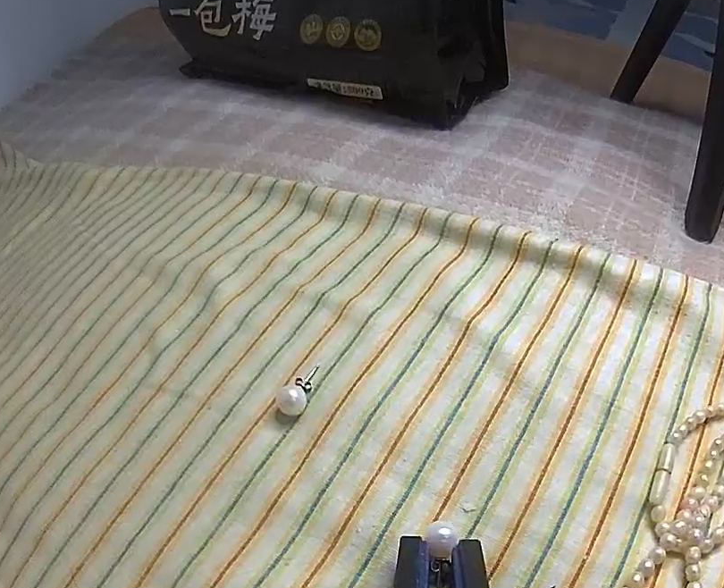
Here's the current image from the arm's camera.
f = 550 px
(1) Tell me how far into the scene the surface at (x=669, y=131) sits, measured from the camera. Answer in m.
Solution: It's about 0.259 m away.
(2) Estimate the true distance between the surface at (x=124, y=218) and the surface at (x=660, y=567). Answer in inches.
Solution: They're about 9.5 in apart.
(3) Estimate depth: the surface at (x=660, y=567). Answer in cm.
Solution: 10.4 cm.
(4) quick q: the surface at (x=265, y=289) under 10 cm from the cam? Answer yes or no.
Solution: No.
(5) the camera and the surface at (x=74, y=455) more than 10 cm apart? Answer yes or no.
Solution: Yes.
